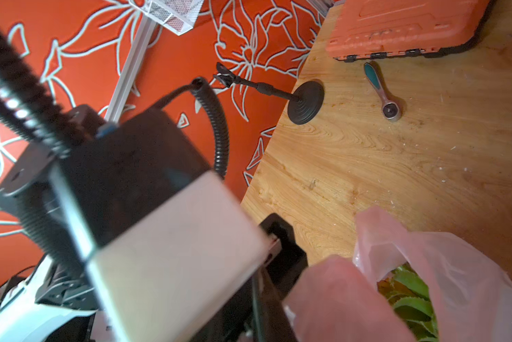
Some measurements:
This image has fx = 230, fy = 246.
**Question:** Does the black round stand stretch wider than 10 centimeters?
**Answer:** no

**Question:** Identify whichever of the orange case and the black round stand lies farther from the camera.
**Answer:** the black round stand

